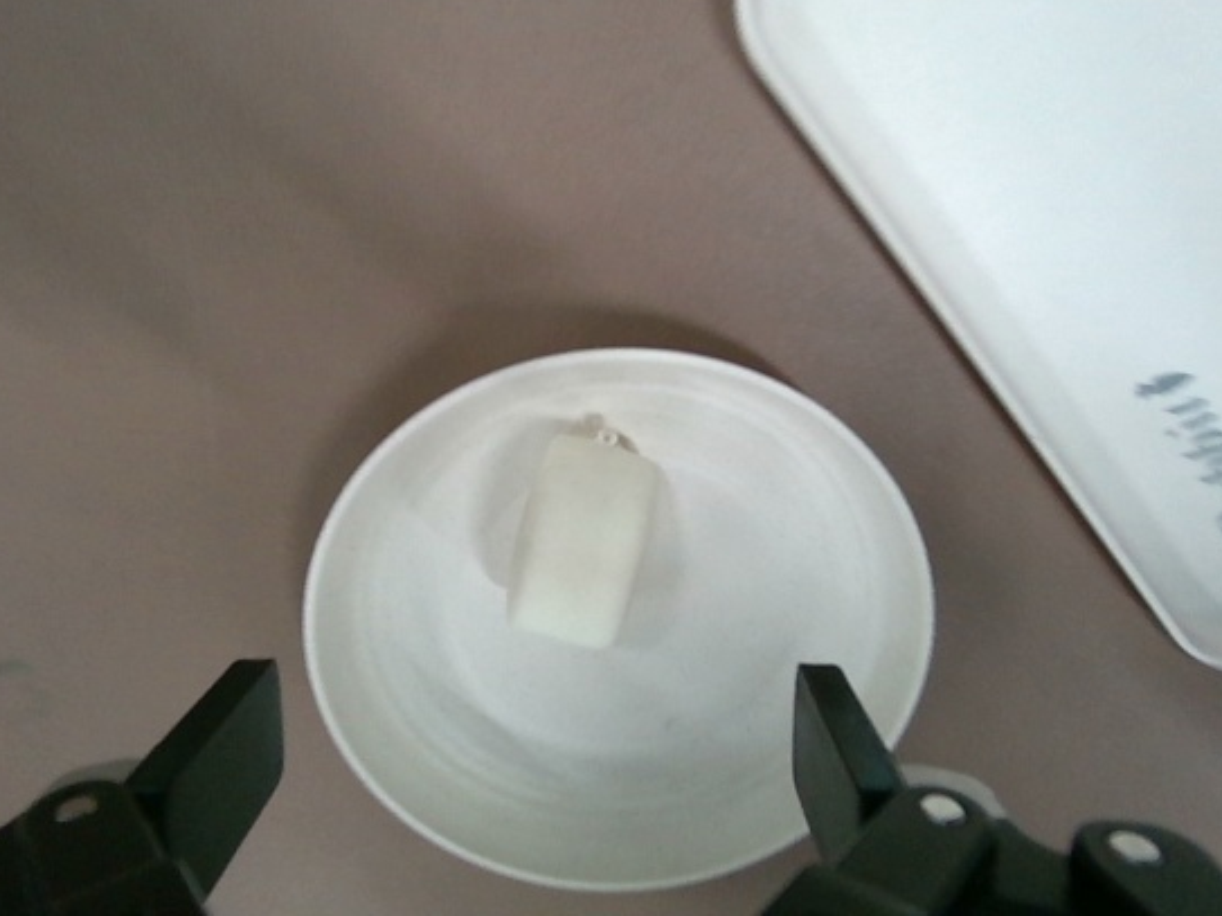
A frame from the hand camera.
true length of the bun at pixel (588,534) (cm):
6.3
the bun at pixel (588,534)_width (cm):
3.7
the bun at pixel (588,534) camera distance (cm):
24.4
